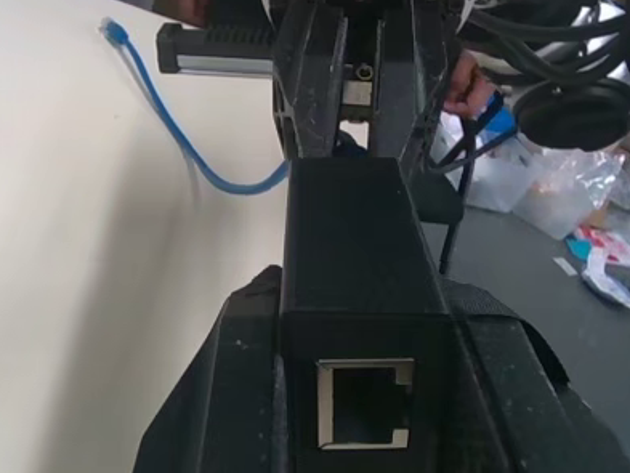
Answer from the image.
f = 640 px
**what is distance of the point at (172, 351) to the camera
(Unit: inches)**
9.8 in.

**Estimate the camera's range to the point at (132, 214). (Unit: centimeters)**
31.2 cm.

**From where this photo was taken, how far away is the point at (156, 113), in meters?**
0.413 m.

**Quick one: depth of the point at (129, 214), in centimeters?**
31.1 cm.

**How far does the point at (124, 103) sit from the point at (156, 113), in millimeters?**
21 mm.

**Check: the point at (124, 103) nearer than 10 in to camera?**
No.

